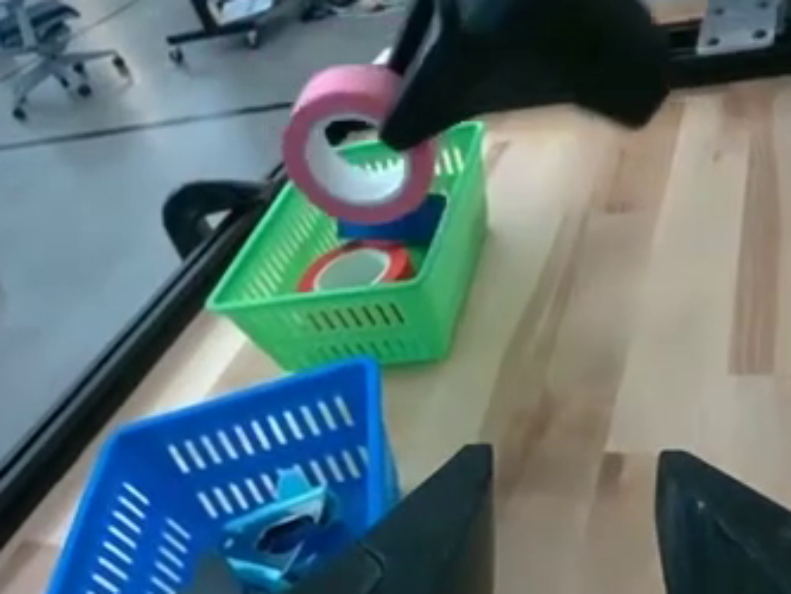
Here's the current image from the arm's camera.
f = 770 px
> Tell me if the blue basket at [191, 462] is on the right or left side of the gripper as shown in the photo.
left
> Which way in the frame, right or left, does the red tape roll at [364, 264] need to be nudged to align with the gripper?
right
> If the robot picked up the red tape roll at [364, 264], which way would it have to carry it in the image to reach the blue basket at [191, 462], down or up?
down
